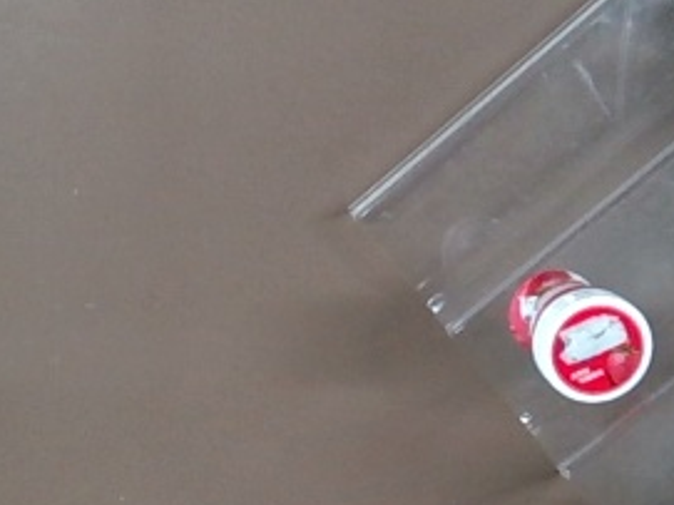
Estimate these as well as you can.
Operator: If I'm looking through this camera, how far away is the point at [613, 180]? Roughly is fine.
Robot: 61 cm
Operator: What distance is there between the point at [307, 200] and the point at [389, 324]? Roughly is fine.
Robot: 9 cm
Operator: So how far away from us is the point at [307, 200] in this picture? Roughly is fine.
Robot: 62 cm
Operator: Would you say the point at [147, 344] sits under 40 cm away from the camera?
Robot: no
